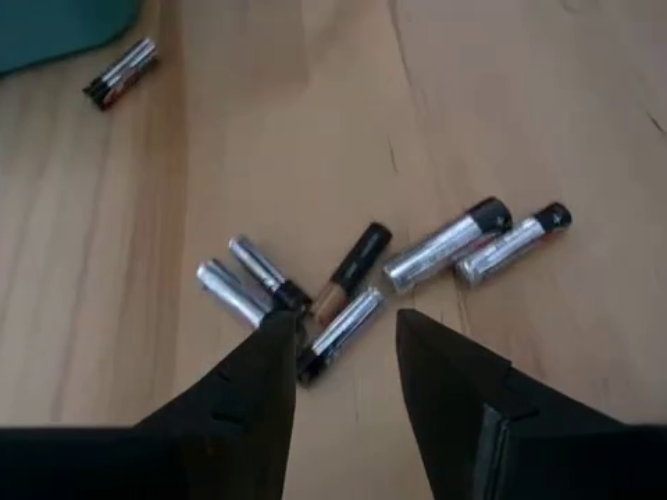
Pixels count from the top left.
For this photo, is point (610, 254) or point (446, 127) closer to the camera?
point (610, 254)
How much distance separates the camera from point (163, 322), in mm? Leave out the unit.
180
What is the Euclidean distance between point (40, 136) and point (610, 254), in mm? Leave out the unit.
287
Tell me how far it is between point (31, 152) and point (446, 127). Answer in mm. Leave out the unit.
226
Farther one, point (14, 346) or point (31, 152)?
point (31, 152)
